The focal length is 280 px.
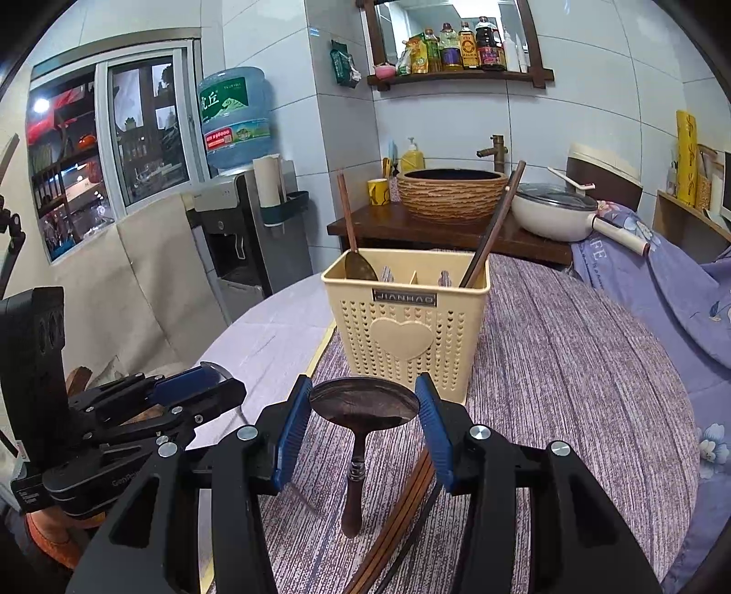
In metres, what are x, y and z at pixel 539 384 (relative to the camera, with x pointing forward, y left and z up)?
(0.286, -0.212, -0.094)

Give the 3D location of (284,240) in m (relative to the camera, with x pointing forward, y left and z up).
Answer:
(1.002, 0.303, 0.252)

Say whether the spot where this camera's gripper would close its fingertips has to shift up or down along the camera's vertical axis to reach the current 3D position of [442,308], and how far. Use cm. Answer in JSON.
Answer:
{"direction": "up", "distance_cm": 3.6}

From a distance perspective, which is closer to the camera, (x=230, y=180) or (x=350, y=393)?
(x=350, y=393)

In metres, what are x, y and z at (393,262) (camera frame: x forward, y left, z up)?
(0.283, -0.029, 0.046)

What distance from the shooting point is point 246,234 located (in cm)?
86.4

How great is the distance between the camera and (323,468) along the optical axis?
24.5 cm

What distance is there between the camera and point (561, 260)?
1.992 feet

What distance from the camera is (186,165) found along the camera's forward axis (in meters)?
0.886

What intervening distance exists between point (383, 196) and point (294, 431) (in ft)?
3.723

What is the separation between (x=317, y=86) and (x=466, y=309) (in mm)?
954

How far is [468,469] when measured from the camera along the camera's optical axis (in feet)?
0.215

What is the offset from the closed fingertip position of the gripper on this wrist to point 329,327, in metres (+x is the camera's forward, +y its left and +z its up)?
(0.311, 0.057, 0.005)

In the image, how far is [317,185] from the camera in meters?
0.955

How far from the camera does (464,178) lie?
3.096 feet

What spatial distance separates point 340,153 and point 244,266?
55.8 cm

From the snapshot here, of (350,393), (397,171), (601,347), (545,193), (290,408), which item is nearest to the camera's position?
(290,408)

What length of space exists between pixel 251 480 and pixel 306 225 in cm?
110.6

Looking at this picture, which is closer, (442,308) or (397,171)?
(442,308)

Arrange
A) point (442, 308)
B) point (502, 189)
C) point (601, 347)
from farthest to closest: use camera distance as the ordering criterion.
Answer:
1. point (502, 189)
2. point (601, 347)
3. point (442, 308)

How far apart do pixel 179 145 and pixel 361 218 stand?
860 mm

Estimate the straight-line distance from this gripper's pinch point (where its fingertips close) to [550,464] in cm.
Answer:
8.8

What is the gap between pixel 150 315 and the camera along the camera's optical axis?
85.6 centimetres

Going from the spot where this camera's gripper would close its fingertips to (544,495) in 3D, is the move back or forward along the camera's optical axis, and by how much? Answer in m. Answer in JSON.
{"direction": "back", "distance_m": 0.076}

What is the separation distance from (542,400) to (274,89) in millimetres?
1199

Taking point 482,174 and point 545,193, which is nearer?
point 545,193

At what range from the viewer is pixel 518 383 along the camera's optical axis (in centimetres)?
29.6
